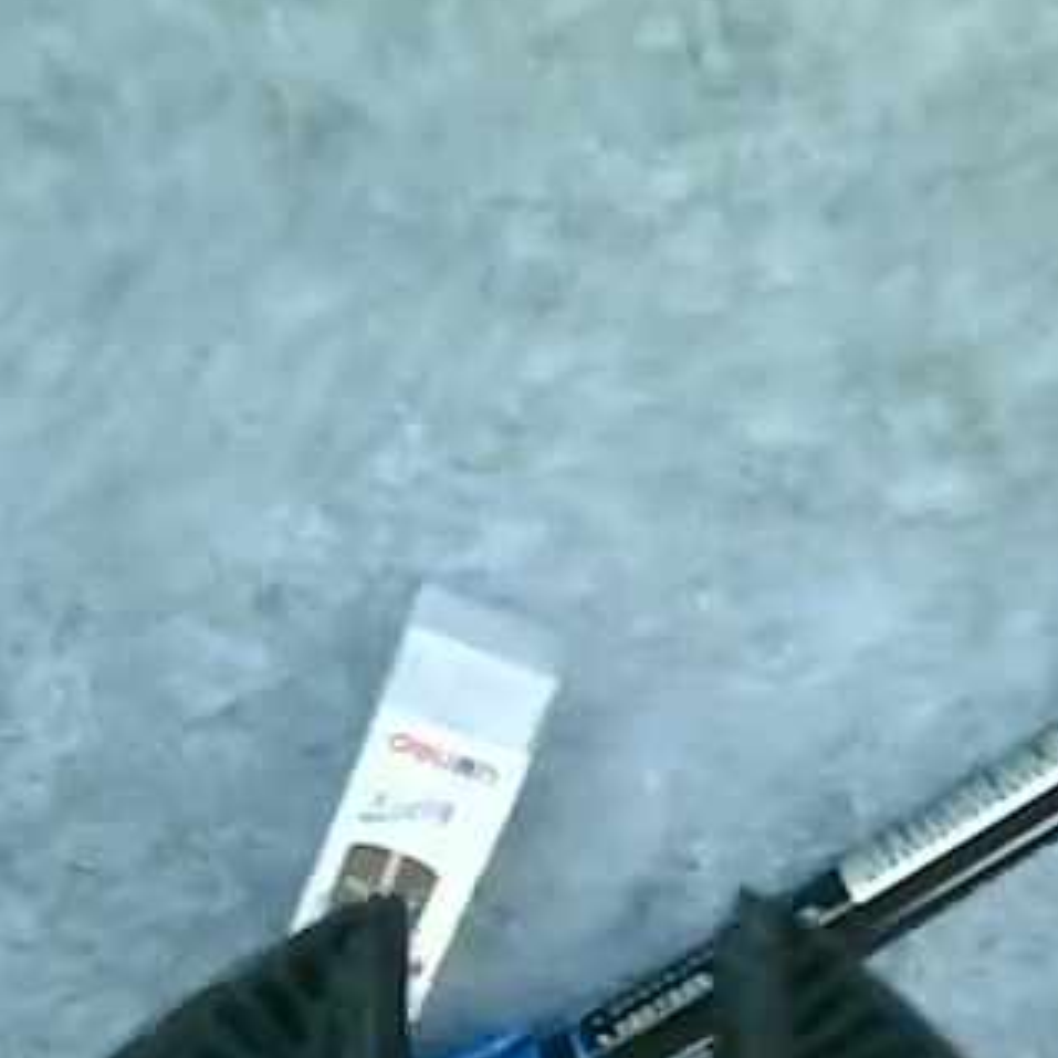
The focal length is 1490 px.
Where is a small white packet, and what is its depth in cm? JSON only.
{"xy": [436, 784], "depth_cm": 15.6}
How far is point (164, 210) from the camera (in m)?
0.146
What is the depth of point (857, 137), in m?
0.141
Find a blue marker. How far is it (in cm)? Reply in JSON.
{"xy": [907, 837], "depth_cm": 16.0}
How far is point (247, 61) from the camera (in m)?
0.141
